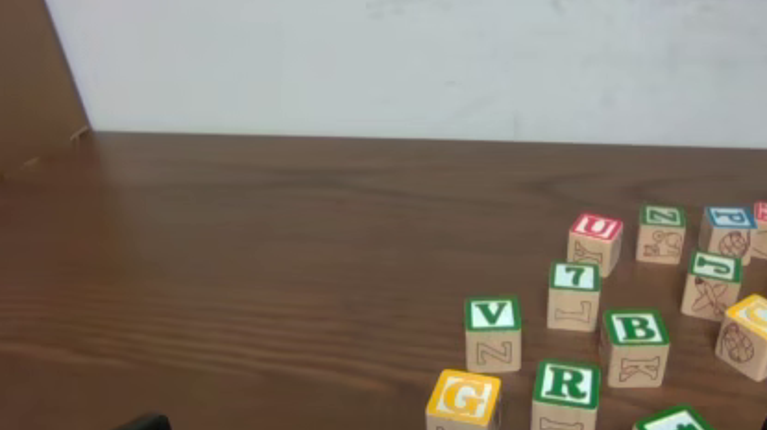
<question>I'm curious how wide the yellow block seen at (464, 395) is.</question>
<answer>~3.0 centimetres</answer>
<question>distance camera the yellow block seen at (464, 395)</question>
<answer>~28.4 centimetres</answer>
